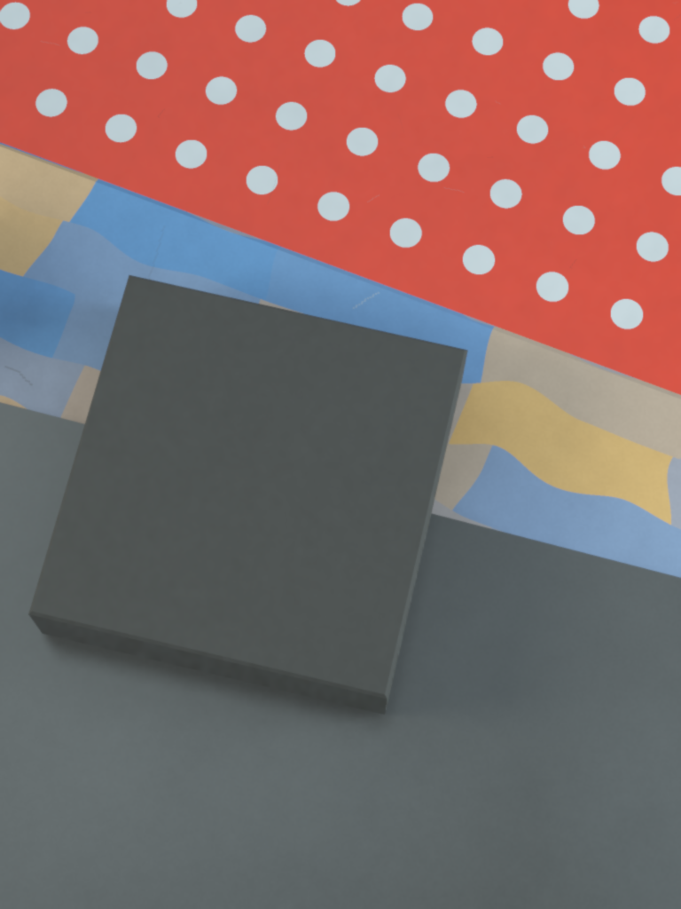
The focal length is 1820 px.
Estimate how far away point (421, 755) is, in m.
0.46
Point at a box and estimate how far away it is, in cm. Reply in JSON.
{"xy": [252, 494], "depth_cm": 46.0}
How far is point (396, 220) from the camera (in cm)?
135.3
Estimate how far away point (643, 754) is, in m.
0.46
